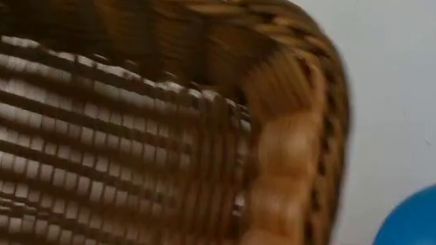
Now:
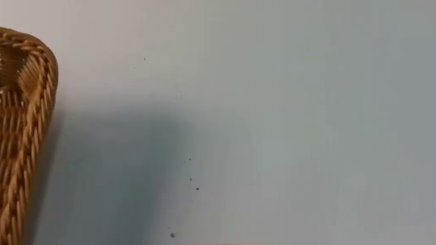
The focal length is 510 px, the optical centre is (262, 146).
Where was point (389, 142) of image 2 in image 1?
out of view
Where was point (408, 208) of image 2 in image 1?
out of view
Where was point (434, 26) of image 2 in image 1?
out of view
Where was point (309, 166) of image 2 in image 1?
out of view
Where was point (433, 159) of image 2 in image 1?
out of view
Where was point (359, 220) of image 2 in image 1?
out of view
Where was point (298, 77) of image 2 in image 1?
out of view
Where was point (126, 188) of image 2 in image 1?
out of view
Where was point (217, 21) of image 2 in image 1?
out of view
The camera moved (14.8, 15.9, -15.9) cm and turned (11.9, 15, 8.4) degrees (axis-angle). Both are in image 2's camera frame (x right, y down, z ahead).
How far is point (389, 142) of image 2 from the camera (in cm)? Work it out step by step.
Same point in image 1: out of view, so can't triangulate
Estimated depth ≈ 52.2 cm
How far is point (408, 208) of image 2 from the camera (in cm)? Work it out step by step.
Same point in image 1: out of view, so can't triangulate
Estimated depth ≈ 49.0 cm
